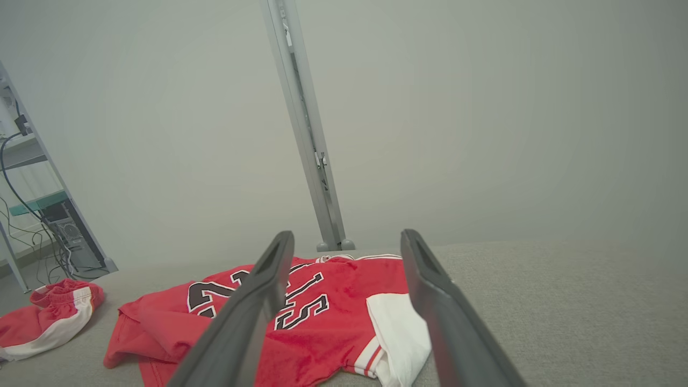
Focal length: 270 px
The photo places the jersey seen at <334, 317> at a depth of 11.3 inches.
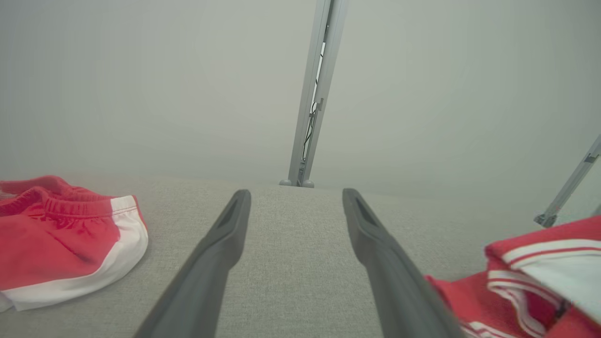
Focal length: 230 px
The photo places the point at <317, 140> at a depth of 27.2 inches.
